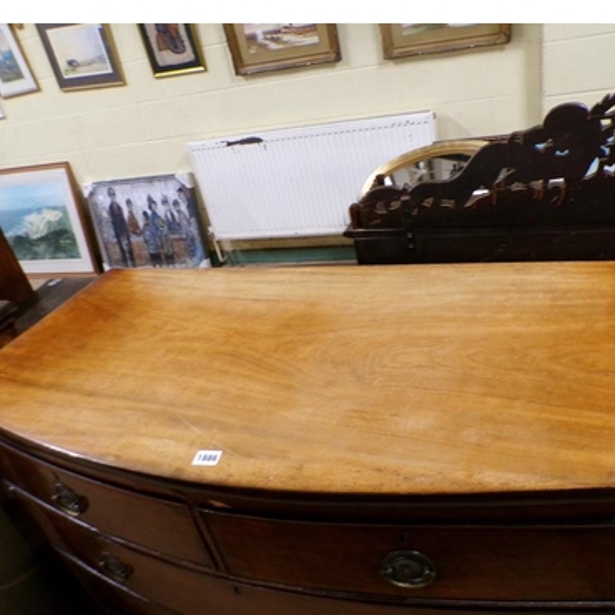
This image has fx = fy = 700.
- From where the camera is, is the white radiator the more distant one compared to the wooden drawer at (339, 614)? True or false?
- true
- Quick one: the wood veneer top at (346, 378) nearer the lens than pixel (37, 233)? True or false?
- true
- Which of pixel (218, 108) and the drawer with brass handle at (441, 559) is the camera farther from? Answer in a sentence.
- My answer is pixel (218, 108).
- For this image, determine the depth of pixel (554, 157). I need it in m. Tell me briefly.
- Estimated at 1.27 m.
- Estimate the distance between the camera and pixel (423, 75). I need it in m. Tell me briefly.
- Roughly 2.42 m from the viewpoint.
- need distance the white radiator at (298, 173) to the drawer with brass handle at (441, 559)
I need it in m. Answer in a sentence.
- They're about 2.10 m apart.
